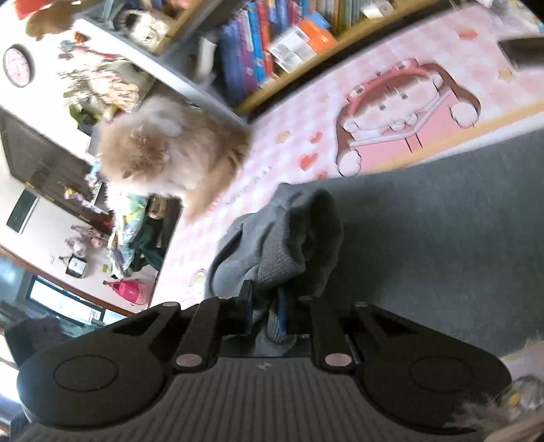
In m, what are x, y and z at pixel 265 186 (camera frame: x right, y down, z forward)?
(0.005, -0.067, 0.428)

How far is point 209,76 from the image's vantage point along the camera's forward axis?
61.0 centimetres

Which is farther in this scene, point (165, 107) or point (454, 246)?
point (165, 107)

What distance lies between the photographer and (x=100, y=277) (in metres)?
2.40

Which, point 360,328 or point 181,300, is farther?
point 181,300

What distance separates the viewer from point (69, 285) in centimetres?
210.7

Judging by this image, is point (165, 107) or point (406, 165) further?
point (165, 107)

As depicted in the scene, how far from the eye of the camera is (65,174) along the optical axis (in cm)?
193.6

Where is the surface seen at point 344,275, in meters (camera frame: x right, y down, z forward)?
(0.072, 0.044, 0.213)

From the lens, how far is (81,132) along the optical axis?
1.13m

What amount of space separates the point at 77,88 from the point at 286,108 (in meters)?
0.83

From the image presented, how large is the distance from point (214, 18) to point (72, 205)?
2.72m

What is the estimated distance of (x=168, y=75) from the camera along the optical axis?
528 millimetres

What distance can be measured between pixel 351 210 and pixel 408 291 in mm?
98

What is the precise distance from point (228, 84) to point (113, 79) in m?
0.34

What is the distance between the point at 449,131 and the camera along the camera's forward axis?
0.20 metres

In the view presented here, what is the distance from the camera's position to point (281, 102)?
0.56 meters

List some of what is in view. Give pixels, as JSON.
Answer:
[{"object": "round pink clock", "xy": [18, 64]}]
